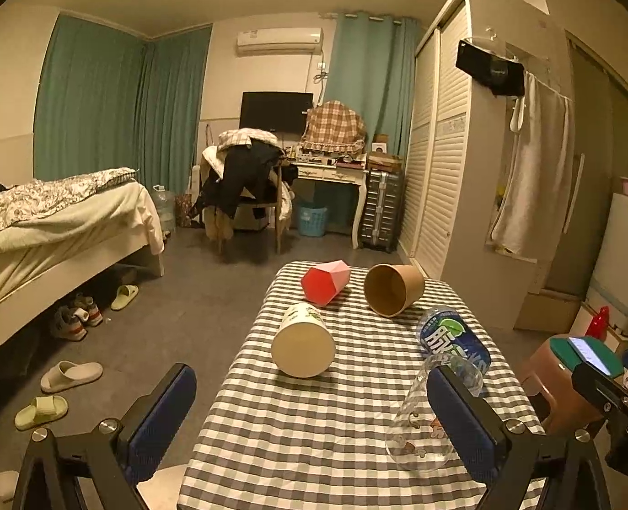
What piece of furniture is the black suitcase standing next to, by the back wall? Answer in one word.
Desk
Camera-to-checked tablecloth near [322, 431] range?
23 cm
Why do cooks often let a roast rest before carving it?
Resting helps the meat hold on to its juices when it is cut.
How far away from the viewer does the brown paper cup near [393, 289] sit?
50 cm
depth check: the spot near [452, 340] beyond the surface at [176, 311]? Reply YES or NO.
NO
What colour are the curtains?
The curtains are teal green.
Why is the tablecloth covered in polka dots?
The tablecloth isn't covered in polka dots; it has a checked pattern.
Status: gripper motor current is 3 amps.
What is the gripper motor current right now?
The gripper motor current is 3 amps.
